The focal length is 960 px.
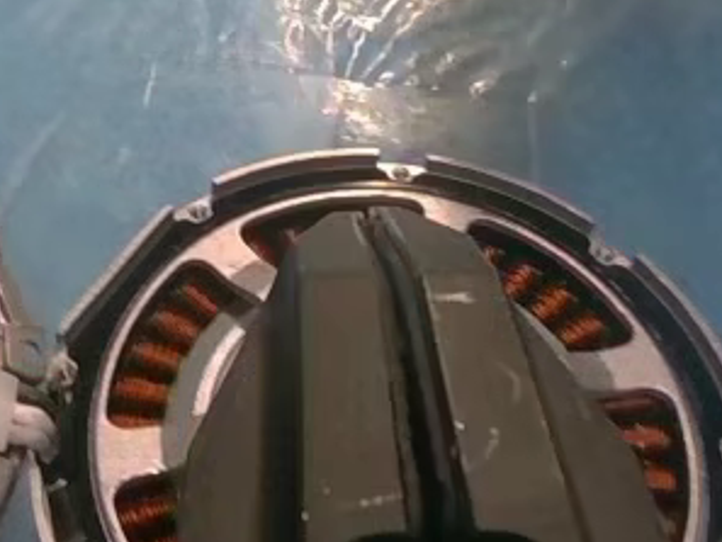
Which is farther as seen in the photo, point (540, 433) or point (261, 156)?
point (261, 156)

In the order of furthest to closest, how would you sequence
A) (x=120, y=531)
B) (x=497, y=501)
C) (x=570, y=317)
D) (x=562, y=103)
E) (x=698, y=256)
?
1. (x=562, y=103)
2. (x=698, y=256)
3. (x=570, y=317)
4. (x=120, y=531)
5. (x=497, y=501)

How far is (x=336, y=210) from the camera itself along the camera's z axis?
154 millimetres

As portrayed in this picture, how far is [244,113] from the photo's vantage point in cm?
21.0

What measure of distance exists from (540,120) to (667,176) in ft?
0.10

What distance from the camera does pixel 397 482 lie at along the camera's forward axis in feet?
0.21

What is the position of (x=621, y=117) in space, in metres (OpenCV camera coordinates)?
(0.059, -0.035, 0.220)

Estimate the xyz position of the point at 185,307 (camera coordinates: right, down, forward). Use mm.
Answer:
(-26, 6, 144)

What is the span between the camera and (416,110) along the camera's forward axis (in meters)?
0.21

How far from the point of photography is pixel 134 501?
123 mm

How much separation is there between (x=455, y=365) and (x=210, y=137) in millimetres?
144

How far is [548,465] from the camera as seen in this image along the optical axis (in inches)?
2.62

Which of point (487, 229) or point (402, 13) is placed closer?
point (487, 229)

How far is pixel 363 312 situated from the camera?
7.5 centimetres

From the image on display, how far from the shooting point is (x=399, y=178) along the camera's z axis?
0.16 meters

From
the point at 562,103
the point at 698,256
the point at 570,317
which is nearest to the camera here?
the point at 570,317

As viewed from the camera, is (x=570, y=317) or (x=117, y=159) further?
(x=117, y=159)

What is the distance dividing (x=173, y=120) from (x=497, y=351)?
0.487ft

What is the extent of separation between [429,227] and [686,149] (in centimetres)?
14.2

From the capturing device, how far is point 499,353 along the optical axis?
73mm

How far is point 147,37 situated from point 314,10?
0.04 metres

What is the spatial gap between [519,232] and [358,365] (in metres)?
0.09

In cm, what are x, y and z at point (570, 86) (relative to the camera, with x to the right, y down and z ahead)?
(4.9, -4.3, 22.5)
